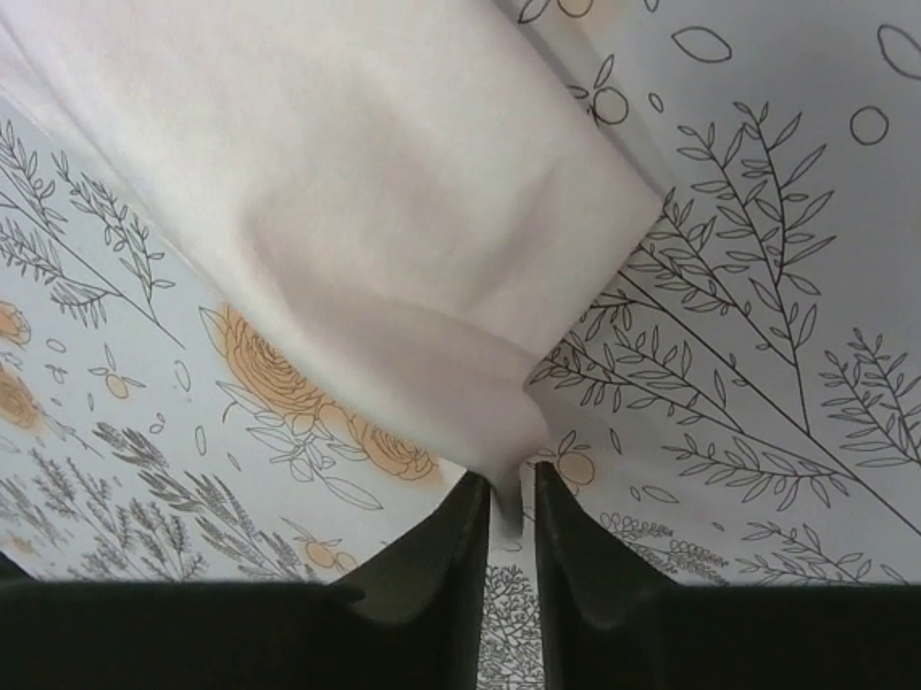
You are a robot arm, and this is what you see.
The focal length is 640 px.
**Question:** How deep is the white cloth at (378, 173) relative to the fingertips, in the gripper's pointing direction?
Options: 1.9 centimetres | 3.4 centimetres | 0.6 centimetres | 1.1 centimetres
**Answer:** 3.4 centimetres

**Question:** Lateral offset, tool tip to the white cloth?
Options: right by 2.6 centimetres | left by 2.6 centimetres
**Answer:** left by 2.6 centimetres

